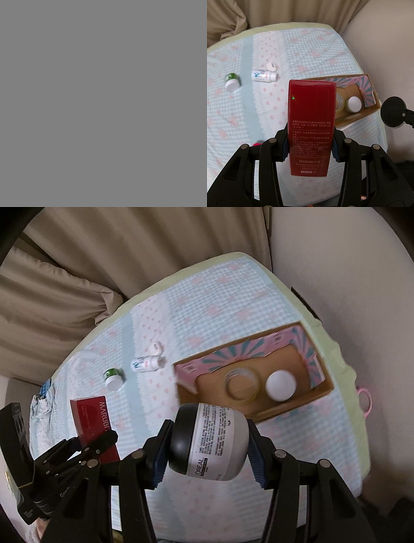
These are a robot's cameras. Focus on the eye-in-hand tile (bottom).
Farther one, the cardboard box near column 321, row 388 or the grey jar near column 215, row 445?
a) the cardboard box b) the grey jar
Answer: a) the cardboard box
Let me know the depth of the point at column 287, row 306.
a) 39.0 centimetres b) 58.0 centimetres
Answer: a) 39.0 centimetres
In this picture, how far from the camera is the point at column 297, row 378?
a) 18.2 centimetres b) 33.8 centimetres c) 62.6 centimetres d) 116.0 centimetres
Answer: b) 33.8 centimetres
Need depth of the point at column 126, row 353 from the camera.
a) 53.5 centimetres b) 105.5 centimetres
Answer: a) 53.5 centimetres
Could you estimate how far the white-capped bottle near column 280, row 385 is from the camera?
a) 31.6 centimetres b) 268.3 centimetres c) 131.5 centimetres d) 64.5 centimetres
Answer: a) 31.6 centimetres
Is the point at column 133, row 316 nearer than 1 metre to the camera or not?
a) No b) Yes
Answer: b) Yes
